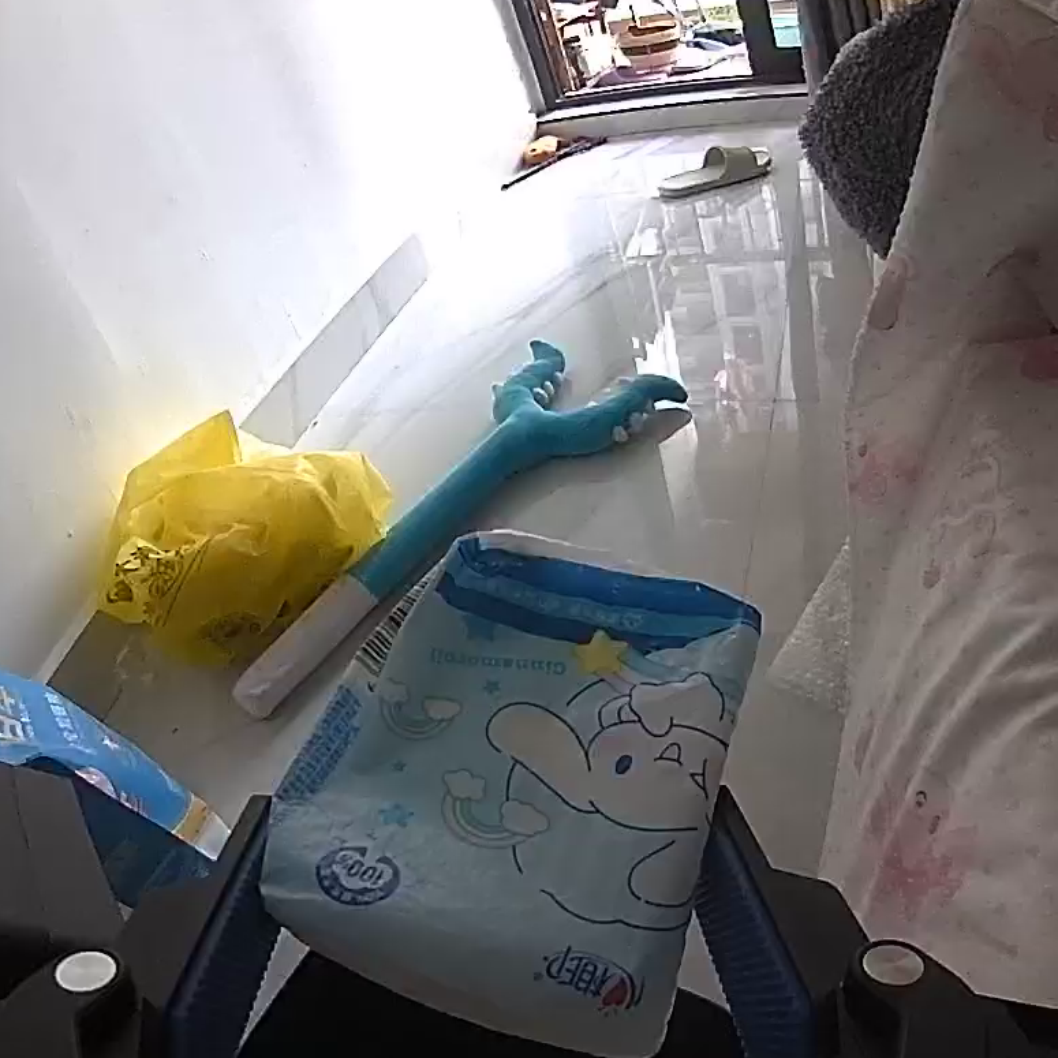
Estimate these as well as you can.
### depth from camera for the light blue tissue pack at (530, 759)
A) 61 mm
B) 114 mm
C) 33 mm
B

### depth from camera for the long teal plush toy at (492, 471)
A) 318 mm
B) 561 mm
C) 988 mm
C

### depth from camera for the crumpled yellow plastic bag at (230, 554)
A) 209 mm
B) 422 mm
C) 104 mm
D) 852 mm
D

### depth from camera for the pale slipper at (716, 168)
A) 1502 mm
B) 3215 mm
A

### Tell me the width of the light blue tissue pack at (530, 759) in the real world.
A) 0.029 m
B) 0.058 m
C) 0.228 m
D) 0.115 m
B

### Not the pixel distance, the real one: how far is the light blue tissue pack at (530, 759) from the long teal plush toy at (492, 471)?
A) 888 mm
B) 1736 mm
A

